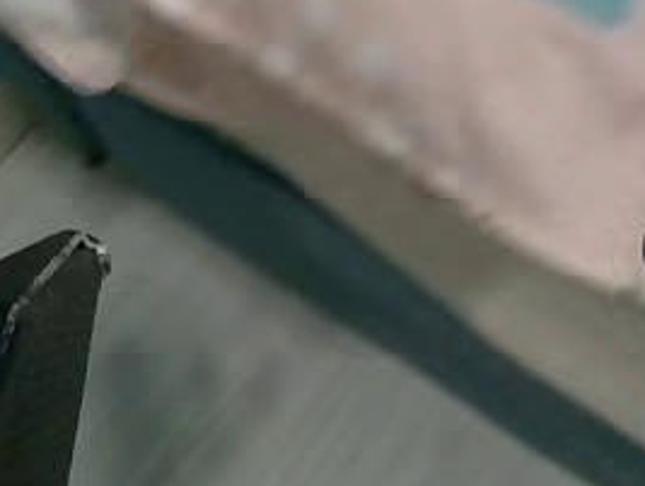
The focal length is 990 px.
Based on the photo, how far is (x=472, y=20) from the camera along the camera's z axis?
253 mm

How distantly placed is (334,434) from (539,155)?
1.594 ft

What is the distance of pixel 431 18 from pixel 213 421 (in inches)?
20.59

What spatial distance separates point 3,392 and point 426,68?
7.81 inches

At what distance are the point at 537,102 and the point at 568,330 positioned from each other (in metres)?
0.205

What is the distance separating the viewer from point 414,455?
0.699m

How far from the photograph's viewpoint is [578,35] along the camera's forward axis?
0.820 feet

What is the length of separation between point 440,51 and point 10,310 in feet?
0.626

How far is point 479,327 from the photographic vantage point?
50.5 cm

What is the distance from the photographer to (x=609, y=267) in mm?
262

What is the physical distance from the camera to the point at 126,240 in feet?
2.664

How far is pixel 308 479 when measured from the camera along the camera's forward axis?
0.704 meters

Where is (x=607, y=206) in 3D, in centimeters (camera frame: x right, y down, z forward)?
(7.5, -1.0, 25.9)

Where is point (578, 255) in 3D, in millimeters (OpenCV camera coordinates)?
(68, 3, 262)

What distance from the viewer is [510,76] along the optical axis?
0.254 metres

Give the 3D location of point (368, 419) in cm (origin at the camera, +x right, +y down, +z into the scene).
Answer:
(3.3, 12.4, 71.5)

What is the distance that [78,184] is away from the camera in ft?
2.764

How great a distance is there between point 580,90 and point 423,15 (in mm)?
46
